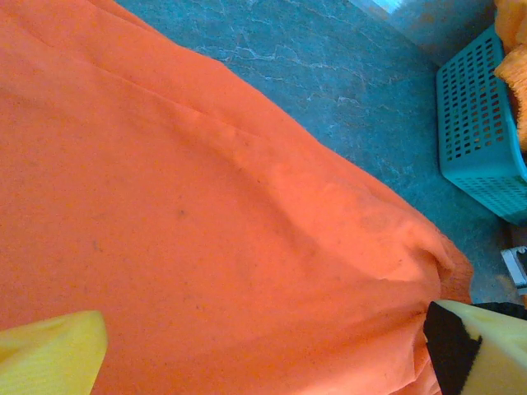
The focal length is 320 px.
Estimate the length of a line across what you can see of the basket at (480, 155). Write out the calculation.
Real size ≈ 26.0 cm
Edges: (460, 52), (491, 211)
Size in the image = √((491 - 460)² + (211 - 52)²) = 162 px
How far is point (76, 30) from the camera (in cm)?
20.6
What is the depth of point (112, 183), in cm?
19.8
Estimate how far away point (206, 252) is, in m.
0.219
